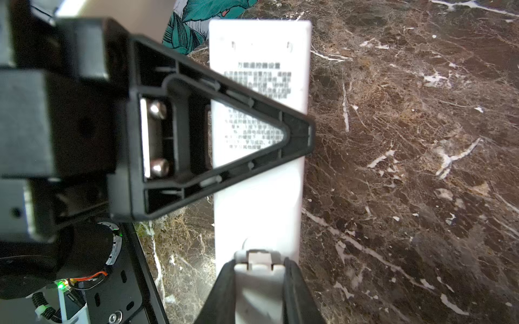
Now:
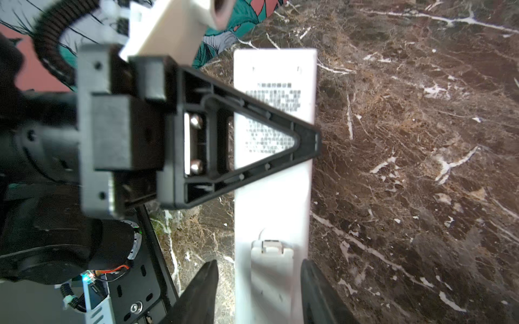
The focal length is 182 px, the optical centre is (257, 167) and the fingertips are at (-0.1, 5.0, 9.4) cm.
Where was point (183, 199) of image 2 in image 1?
[143, 209]
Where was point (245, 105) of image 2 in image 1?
[222, 90]
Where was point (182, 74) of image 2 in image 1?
[135, 46]
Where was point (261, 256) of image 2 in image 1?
[246, 273]
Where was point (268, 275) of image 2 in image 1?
[255, 292]
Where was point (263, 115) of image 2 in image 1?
[245, 102]
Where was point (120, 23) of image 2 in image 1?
out of view
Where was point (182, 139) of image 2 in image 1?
[137, 133]
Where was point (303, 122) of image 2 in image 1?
[293, 112]
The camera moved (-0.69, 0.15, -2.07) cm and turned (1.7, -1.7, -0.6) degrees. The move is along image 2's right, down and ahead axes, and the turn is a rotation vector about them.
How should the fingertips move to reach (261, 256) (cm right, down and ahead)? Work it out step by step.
Match in image 1: (246, 273)
Lens distortion: small
Corrected for the turn = (246, 273) rotated by (-1.7, 1.7, 0.6) degrees = (250, 280)
Shift in y = 280 - 256 = 24 px
Pixels from centre = 280 - 167 = 113 px
Depth = (focal length × move down - pixels from centre × move ahead) / shift = (182 × 0.15 - 113 × (-2.07)) / 24 = (27.3 - (-233.91)) / 24 = 261.21 / 24 = 10.9 cm
Right of the camera ≈ 0.3 cm
Down from the camera ≈ 5.0 cm
Offset = (right, down, depth) - fingertips = (0.3, 5.0, 10.9) - (-0.1, 5.0, 9.4) = (0.4, 0.0, 1.5) cm
Would the fingertips close on that exact spot? maybe
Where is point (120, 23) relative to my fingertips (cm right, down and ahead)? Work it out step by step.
Match in image 1: out of view, so can't triangulate
Depth by eye ≈ 11.0 cm
Right of the camera ≈ -8.2 cm
Down from the camera ≈ -8.2 cm
Offset = (right, down, depth) - fingertips = (-8.2, -8.2, 11.0) - (-0.1, 5.0, 9.4) = (-8.1, -13.2, 1.6) cm
Would the fingertips close on that exact spot? no
